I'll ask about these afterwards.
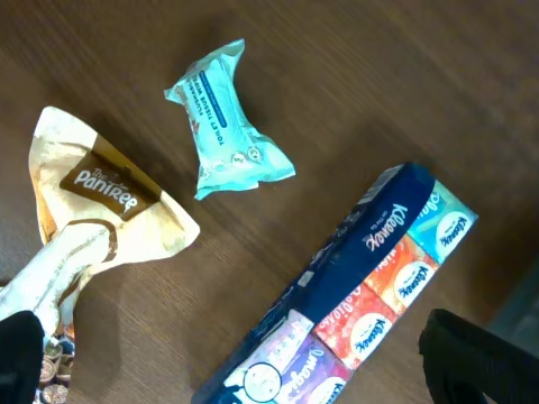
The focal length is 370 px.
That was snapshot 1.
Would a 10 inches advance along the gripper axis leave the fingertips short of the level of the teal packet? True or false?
false
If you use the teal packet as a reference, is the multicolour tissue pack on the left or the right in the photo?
right
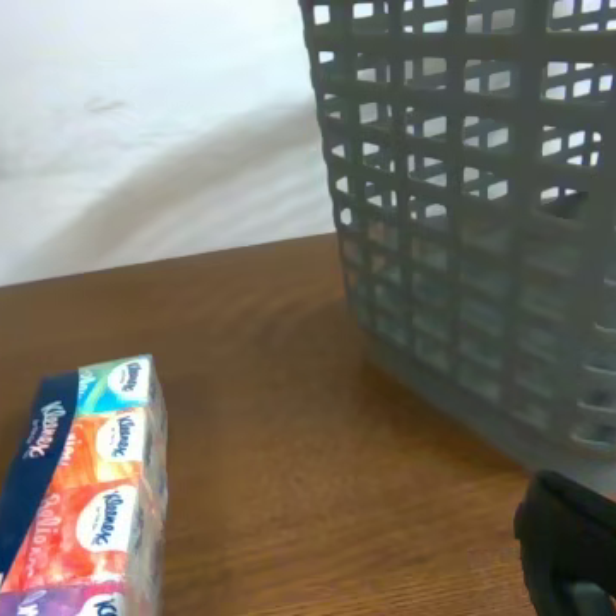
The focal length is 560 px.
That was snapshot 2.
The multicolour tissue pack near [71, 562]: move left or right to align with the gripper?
right
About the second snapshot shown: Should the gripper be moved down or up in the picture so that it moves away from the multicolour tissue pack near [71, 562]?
up
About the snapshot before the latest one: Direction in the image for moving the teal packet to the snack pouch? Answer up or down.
down
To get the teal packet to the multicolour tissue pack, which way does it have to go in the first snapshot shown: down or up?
down
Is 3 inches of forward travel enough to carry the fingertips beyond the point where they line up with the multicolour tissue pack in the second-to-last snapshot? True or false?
false
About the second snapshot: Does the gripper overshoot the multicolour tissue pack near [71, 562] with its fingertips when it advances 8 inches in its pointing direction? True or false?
true
